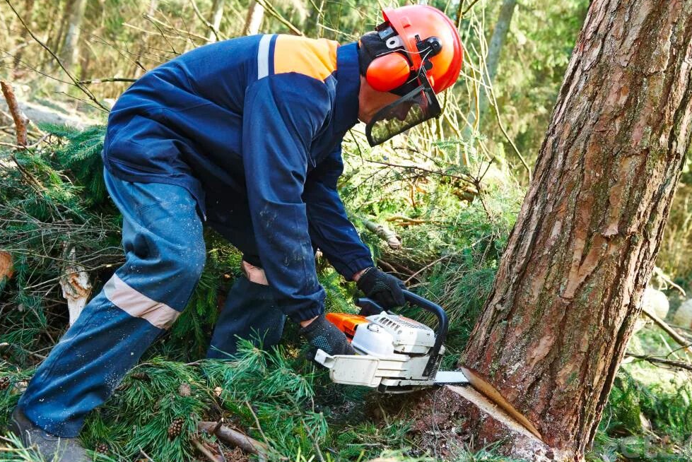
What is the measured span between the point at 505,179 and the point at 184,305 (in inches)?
119

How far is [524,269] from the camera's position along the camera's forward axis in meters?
2.29

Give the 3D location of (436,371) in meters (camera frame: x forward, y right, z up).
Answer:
(2.38, 0.38, -0.59)

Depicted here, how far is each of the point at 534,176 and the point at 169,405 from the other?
5.74 ft

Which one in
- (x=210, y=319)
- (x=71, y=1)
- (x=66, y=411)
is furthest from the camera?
(x=71, y=1)

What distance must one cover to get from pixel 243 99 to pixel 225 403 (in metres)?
1.25

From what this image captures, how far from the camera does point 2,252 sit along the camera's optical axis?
9.81 feet

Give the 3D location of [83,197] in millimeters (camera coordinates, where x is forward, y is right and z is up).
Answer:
(3086, -1436, 183)

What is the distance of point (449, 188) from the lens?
12.9ft

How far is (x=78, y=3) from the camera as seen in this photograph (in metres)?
12.0

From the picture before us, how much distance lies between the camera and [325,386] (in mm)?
2537

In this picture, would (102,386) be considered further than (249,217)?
No

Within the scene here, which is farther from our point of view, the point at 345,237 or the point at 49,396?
the point at 345,237

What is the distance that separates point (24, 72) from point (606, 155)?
1121cm

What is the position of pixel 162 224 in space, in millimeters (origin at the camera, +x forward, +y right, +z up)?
(2082, -677, 25)

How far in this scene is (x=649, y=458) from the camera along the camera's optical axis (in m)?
2.66

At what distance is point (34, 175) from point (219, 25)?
901cm

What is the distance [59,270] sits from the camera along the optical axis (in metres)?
2.90

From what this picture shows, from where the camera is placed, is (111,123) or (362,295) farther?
(362,295)

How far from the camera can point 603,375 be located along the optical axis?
2276 mm

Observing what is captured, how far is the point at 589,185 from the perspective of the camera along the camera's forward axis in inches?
84.9

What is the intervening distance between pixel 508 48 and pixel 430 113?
9222mm

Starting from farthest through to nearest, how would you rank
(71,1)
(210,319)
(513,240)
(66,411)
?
(71,1) → (210,319) → (513,240) → (66,411)
